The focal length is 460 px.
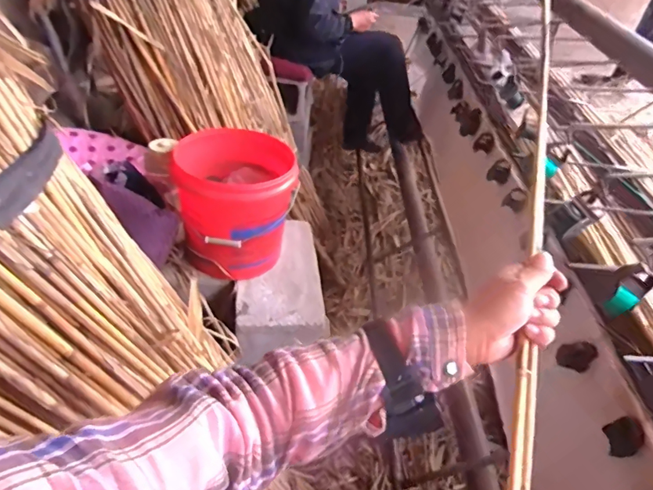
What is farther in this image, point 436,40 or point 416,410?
point 436,40

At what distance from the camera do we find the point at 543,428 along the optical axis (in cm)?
91.5

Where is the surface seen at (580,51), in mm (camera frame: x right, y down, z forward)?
(662, -504, 1192)

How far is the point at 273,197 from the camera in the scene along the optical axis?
38.21 inches

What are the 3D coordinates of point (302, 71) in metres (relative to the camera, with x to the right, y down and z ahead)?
(-0.100, -0.729, 1.951)

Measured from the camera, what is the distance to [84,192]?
0.592 m

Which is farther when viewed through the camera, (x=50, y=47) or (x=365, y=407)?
(x=50, y=47)

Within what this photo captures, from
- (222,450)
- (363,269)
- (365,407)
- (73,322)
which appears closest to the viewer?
(222,450)

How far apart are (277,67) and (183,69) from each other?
824 millimetres

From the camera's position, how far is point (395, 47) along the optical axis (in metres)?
2.076

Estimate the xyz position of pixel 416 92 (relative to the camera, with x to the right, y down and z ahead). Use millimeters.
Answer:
(510, -866, 2612)

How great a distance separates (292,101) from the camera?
2.014 metres

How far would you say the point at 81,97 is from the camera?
1.254 m

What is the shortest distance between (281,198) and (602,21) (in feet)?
3.140

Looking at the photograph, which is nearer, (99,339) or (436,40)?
(99,339)

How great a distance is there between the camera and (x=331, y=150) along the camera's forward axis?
8.671ft

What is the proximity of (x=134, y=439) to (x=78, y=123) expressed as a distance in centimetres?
124.0

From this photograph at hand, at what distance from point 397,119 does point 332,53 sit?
52.7cm

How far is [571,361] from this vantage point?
93.5 cm

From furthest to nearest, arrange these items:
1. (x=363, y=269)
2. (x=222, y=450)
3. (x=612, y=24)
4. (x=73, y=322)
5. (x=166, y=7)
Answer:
1. (x=363, y=269)
2. (x=612, y=24)
3. (x=166, y=7)
4. (x=73, y=322)
5. (x=222, y=450)

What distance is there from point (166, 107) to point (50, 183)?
2.428 feet

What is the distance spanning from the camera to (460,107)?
5.939ft

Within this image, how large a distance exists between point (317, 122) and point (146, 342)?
2.383 metres
